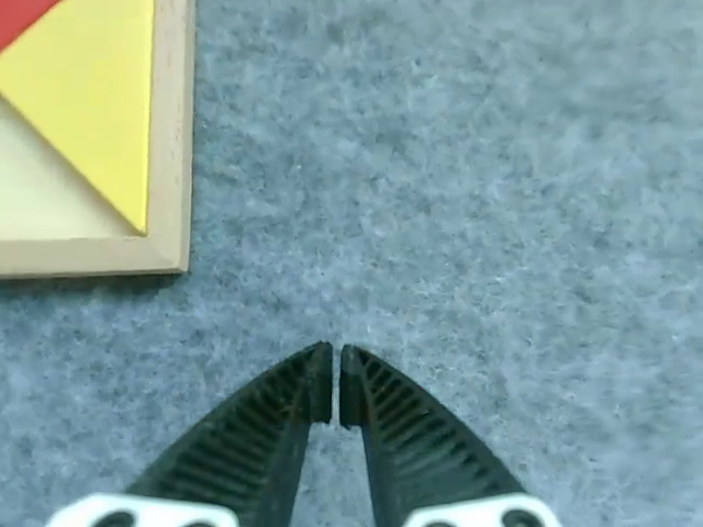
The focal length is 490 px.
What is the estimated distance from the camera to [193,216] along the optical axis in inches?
5.87

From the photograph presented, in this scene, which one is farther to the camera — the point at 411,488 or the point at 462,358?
the point at 462,358

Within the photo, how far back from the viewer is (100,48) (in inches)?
5.72

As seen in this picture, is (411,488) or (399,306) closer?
(411,488)

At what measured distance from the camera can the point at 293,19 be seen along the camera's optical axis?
0.520 ft

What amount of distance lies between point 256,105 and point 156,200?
0.042m

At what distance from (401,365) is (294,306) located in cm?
3.6

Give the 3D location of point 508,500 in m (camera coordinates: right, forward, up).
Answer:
(0.023, 0.078, -0.037)

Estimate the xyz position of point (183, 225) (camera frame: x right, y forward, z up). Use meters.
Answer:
(-0.052, 0.143, 0.011)

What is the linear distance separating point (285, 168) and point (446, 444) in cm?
9.5

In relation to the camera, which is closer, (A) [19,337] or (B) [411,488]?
(B) [411,488]

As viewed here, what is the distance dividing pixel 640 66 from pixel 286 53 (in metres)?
0.113

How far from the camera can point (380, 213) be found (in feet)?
0.492

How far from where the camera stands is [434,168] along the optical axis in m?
0.152

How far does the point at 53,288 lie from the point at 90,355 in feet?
0.075

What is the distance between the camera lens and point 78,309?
145mm

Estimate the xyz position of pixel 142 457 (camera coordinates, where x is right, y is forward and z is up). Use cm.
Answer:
(-6.2, 13.9, -5.4)

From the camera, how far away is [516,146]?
15.4 centimetres

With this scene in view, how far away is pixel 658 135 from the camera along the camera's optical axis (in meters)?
0.155

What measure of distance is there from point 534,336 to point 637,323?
0.031 m

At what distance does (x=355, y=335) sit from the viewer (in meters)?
0.145
